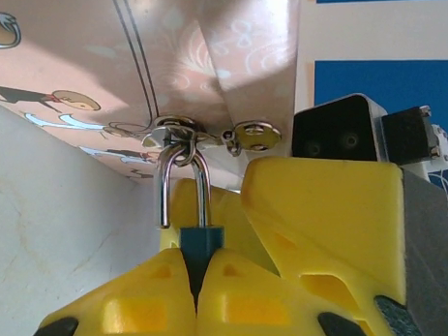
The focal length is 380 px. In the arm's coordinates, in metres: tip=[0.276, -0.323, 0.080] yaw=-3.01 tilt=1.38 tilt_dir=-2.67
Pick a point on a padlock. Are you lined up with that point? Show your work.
Padlock: pixel (199, 239)
Spot straight below the gripper: (197, 273)
Offset right in the picture ≈ -0.002 m
Offset up in the picture ≈ 0.009 m
Picture right, in the arm's axes = (cos(yaw), sin(yaw)) = (cos(-3.01), sin(-3.01)) = (-0.991, -0.131)
Picture up, in the arm's axes = (-sin(yaw), cos(yaw)) = (0.131, -0.991)
Move = offset right × picture right + offset up × picture up = -0.002 × (-0.991, -0.131) + 0.009 × (0.131, -0.991) = (0.003, -0.009) m
Target = tip + move = (0.276, -0.323) + (0.003, -0.009) = (0.279, -0.332) m
Length of the move = √(0.003² + (-0.009)²) = 0.009 m
Lined up (within 0.02 m)? 0.009 < 0.02, so yes
